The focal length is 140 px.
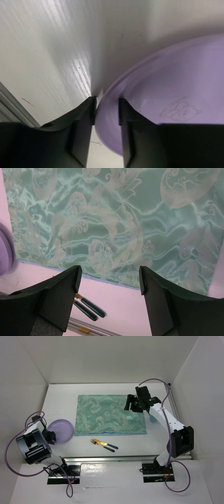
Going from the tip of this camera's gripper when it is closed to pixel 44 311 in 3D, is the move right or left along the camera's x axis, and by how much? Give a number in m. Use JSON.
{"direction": "left", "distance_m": 0.035}

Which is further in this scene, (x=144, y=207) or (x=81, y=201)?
(x=81, y=201)

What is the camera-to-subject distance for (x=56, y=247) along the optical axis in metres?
0.370

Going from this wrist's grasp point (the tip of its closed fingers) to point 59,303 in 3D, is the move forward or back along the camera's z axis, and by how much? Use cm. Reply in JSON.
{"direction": "back", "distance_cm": 5.0}

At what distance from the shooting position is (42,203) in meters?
0.360

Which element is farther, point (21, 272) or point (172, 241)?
point (21, 272)

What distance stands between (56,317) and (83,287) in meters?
0.300

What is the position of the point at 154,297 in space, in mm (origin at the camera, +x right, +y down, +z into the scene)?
(29, 34, 100)

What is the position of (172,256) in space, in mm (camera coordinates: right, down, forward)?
(115, 10, 271)

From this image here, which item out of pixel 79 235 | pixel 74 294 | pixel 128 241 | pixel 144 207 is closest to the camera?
pixel 74 294

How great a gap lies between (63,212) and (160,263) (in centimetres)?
25.9

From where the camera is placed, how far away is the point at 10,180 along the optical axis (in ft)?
1.253

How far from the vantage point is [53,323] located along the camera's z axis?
89mm

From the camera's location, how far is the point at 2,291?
1.806 ft

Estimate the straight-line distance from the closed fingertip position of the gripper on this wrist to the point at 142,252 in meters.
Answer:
0.155

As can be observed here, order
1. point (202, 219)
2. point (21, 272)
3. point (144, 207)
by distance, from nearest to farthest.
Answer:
point (202, 219) < point (144, 207) < point (21, 272)

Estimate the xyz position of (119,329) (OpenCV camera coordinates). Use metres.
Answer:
(0.012, 0.214, 0.373)

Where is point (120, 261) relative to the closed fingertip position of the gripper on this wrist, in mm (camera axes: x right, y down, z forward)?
(17, 6, 162)

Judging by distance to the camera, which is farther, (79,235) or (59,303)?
(79,235)

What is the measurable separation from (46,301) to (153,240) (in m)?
0.234

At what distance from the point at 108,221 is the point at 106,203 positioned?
0.128 ft

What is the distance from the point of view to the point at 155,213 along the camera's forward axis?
0.863 feet

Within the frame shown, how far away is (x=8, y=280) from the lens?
516mm

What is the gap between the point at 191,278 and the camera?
0.880ft

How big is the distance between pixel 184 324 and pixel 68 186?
34.6 centimetres

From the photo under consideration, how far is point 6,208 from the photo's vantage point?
1.368ft

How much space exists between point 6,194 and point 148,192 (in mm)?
414
